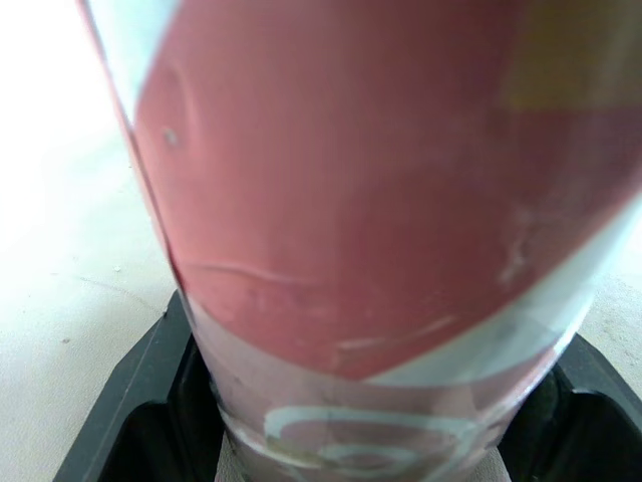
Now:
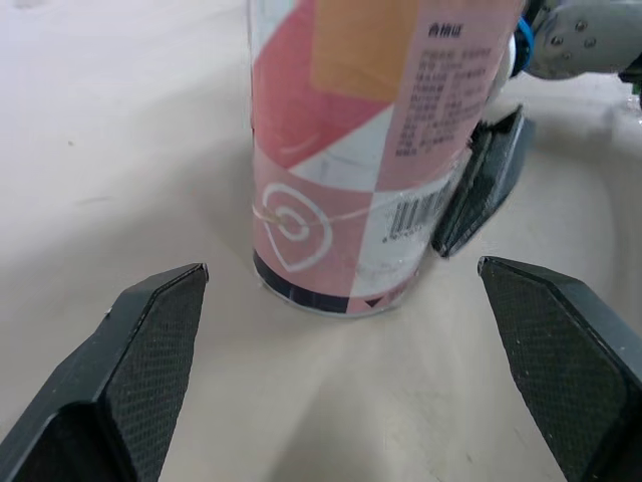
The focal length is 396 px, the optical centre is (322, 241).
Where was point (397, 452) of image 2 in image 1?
out of view
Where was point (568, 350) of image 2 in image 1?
on the gripper
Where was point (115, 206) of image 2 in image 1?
out of view
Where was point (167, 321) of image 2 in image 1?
on the gripper
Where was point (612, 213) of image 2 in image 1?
out of view
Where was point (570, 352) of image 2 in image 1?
on the gripper
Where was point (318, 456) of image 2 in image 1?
out of view
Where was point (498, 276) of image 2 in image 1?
on the gripper
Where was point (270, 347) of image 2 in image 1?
out of view
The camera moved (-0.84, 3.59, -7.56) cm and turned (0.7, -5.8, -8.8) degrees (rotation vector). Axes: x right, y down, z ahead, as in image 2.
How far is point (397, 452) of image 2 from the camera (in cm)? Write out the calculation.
In image 1: out of view, so can't triangulate
Depth by eye ~ 10.2 cm
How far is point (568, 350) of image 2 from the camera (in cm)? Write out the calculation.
In image 1: it moves with the camera, so can't triangulate
Depth by eye ~ 6.8 cm
